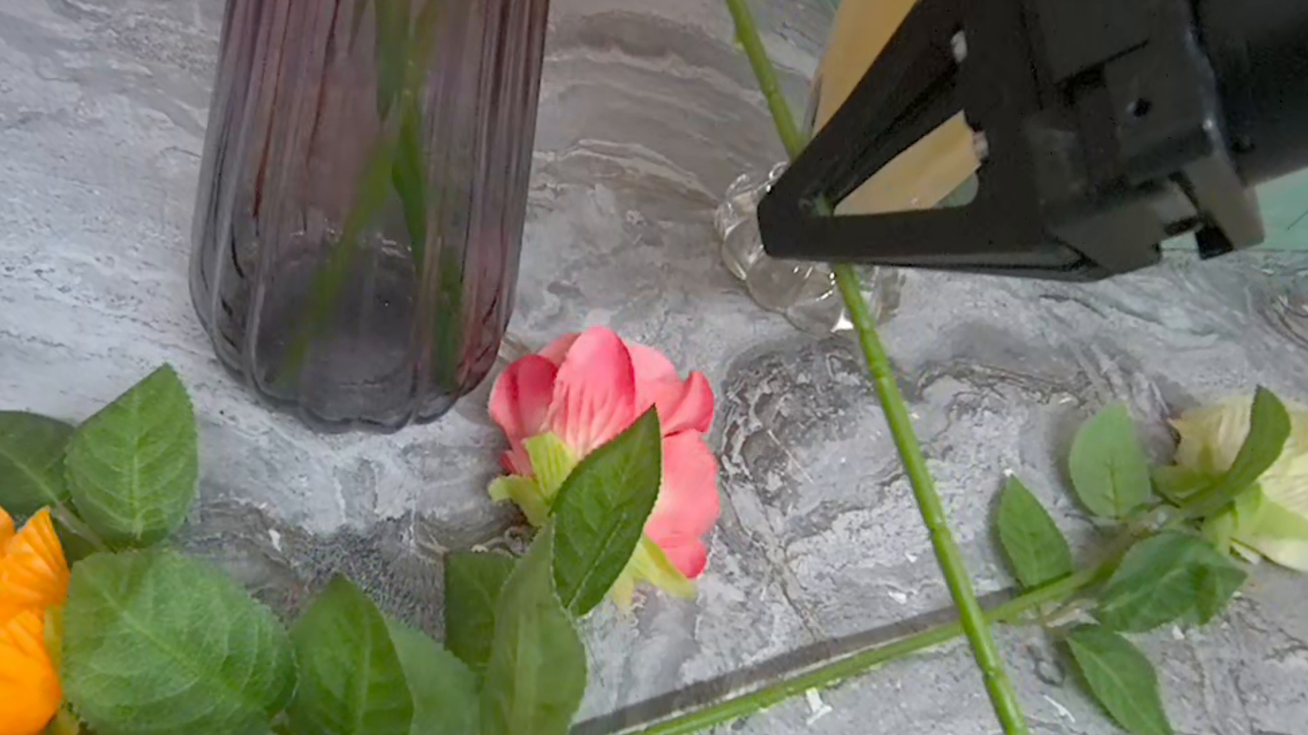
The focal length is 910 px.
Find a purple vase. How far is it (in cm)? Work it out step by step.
Location: (373, 109)
Opposite edges: (227, 5), (542, 48)
Apparent span = √((542 − 227)² + (48 − 5)²) = 318 px
Real span ≈ 7.5 cm
Depth = focal length × real span / apparent span = 910 × 7.5 / 318 = 21.5 cm
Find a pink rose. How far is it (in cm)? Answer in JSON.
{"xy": [571, 395], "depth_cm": 26.6}
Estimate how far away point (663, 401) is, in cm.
27.7
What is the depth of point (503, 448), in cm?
31.0
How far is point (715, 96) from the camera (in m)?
0.462
